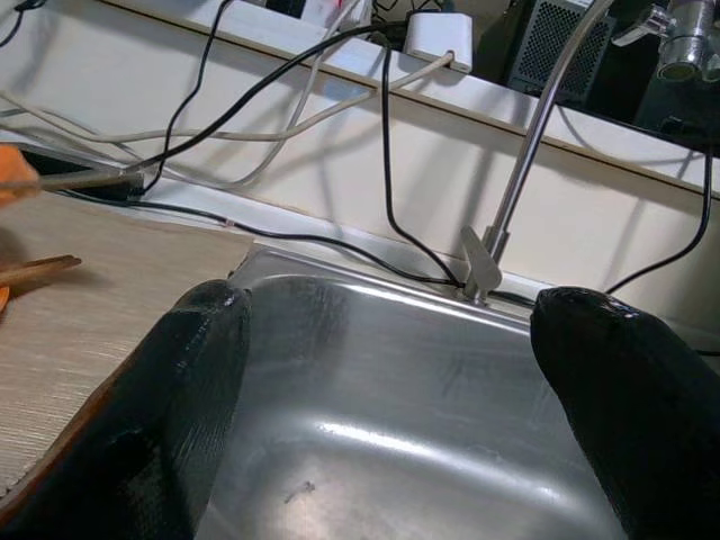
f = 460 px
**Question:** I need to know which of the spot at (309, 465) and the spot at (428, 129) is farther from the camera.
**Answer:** spot at (428, 129)

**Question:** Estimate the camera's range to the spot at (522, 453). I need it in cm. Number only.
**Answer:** 50

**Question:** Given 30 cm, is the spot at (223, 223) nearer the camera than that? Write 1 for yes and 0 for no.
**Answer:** 0

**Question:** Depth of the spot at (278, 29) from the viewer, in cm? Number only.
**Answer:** 47

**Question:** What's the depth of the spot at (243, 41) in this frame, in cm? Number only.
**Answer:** 48

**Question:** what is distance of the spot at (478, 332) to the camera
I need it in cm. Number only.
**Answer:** 48

